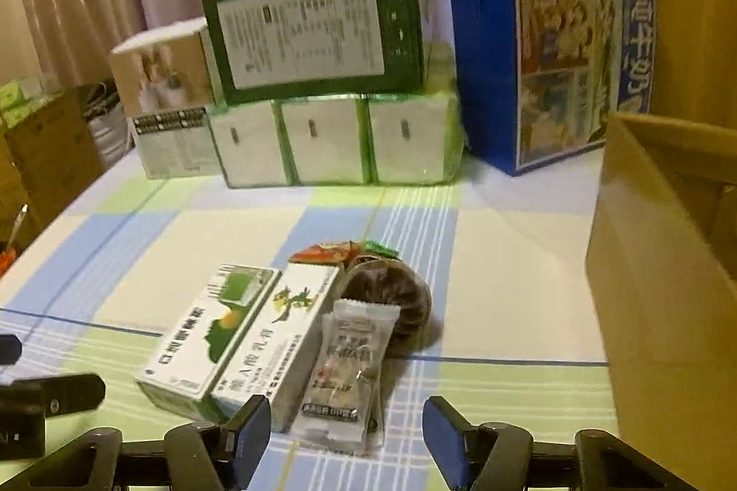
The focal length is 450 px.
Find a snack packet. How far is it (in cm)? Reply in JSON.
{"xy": [341, 395], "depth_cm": 24.0}
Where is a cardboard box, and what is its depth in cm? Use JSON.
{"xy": [708, 252], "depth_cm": 12.3}
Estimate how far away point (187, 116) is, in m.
0.470
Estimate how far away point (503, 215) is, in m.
0.383
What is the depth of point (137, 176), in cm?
56.2
